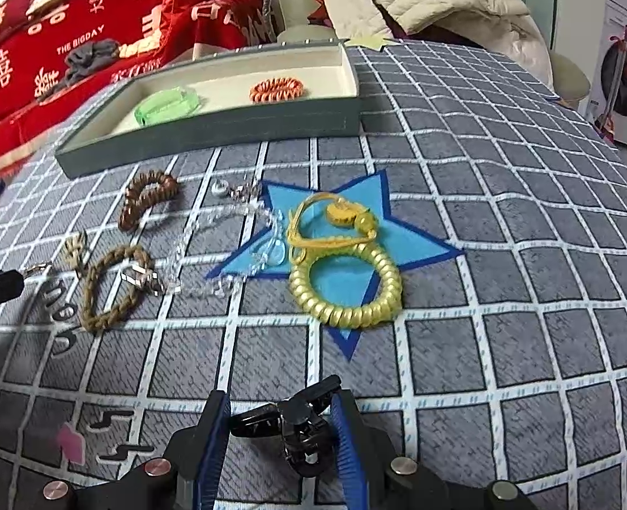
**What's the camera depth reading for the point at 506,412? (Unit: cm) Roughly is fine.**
About 12 cm

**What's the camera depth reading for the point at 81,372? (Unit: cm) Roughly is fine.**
About 15 cm

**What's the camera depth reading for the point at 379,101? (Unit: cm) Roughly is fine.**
About 32 cm

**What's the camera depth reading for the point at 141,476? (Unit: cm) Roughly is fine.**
About 6 cm

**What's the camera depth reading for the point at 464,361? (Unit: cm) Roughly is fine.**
About 14 cm

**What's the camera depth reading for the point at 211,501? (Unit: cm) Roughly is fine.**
About 7 cm

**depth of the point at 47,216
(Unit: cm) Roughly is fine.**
About 25 cm

